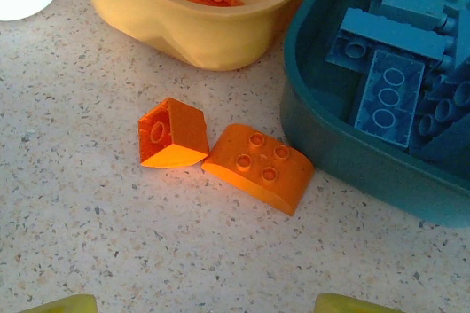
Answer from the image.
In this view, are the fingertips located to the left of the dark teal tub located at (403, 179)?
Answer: yes
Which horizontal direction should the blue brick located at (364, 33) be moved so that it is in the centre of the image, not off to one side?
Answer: left
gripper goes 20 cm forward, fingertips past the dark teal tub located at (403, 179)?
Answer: yes
